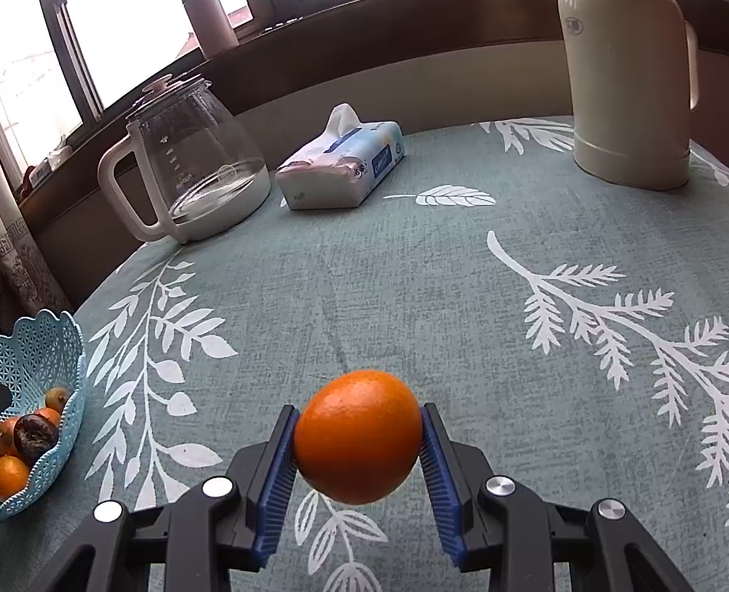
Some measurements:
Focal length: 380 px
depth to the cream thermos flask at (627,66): 0.207 meters
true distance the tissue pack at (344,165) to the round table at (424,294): 0.172 meters
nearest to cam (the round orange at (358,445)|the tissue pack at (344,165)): the round orange
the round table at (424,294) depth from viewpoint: 0.229 meters
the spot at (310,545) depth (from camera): 0.130 meters
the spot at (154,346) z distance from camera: 0.280 meters
